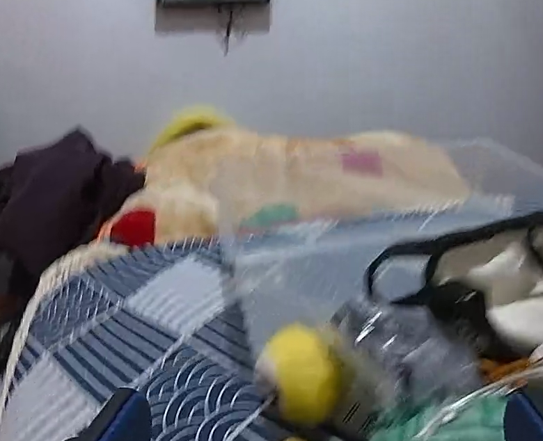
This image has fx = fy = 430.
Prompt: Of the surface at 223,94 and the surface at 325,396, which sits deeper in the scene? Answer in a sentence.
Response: I'd go with the surface at 223,94.

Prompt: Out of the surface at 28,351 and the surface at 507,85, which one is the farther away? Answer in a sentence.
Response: The surface at 507,85 is further away.

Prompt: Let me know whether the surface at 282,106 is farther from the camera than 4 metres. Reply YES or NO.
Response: NO

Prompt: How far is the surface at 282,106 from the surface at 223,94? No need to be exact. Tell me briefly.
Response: Somewhere around 0.2 metres.

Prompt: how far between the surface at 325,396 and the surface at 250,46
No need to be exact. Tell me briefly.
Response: approx 1.5 metres

